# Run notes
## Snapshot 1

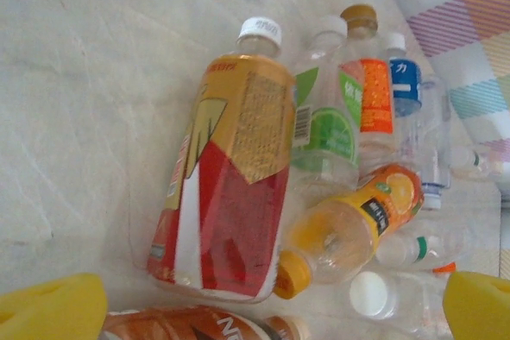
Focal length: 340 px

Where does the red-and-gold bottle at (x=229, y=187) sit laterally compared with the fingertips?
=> Approximately 2.3 cm to the left.
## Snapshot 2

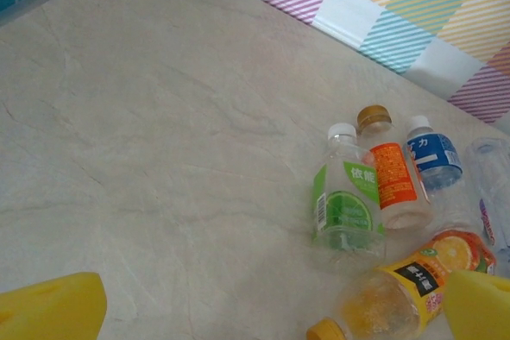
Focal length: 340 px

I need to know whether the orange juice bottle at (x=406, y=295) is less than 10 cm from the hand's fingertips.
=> nope
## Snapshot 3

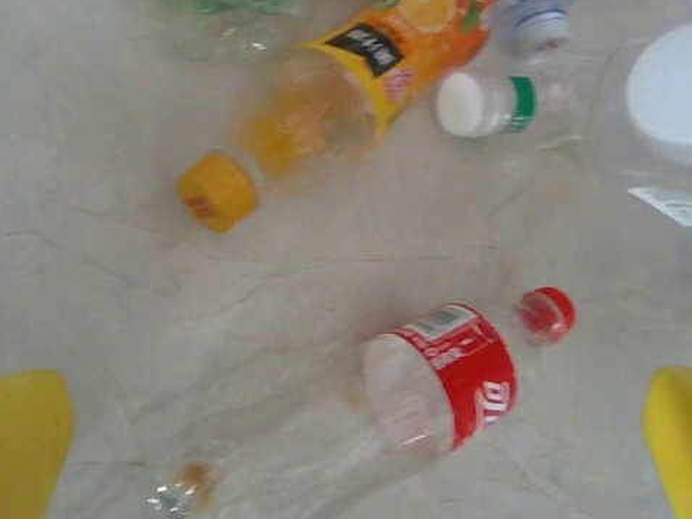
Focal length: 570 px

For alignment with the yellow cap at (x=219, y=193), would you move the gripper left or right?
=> The answer is left.
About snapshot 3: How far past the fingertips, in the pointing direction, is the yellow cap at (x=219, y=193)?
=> Estimated 13.0 cm.
